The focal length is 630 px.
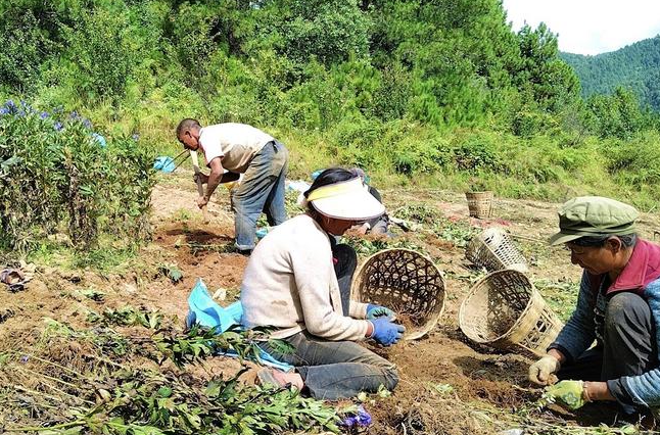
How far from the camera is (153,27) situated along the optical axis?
20.1 meters

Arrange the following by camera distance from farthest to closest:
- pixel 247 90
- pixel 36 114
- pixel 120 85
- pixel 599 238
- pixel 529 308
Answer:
pixel 247 90 > pixel 120 85 > pixel 36 114 > pixel 529 308 > pixel 599 238

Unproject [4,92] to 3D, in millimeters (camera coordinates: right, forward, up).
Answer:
(-7778, 14887, 2991)

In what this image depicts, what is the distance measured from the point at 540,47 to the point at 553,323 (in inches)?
974

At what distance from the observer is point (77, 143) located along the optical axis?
14.3ft

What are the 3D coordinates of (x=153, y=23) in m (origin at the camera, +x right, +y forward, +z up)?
(-5.71, 20.28, 6.27)

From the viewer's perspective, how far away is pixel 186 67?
17142 mm

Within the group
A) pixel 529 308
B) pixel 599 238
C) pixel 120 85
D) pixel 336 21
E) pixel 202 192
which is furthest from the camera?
pixel 336 21

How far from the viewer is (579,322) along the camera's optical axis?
3099mm

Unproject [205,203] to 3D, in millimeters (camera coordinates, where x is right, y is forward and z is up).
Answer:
(-1048, 5274, 116)

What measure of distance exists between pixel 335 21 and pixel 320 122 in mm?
8172

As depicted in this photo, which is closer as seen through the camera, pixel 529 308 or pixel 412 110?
pixel 529 308

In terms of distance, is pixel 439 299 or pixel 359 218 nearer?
pixel 359 218

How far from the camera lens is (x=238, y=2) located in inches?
864

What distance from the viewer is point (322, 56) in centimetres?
2117

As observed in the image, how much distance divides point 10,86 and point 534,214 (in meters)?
12.8

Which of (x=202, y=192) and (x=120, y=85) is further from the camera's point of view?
(x=120, y=85)

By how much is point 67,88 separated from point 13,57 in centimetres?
421

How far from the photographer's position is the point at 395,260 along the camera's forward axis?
4165 mm

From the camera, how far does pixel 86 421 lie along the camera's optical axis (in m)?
1.87

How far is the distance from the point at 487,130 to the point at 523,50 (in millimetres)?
11207

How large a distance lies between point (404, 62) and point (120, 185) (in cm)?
2015

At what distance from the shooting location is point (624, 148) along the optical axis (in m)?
15.7
